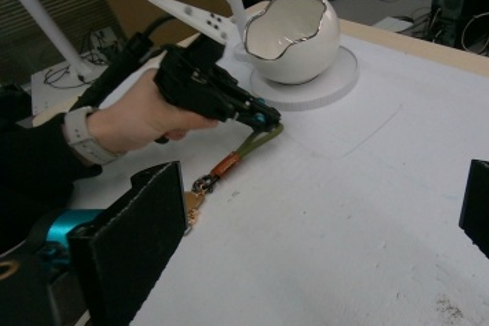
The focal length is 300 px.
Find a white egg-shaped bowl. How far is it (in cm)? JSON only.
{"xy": [309, 21], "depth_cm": 42.2}
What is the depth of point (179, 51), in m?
0.291
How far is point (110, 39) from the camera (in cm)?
248.1
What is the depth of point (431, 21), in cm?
148.3
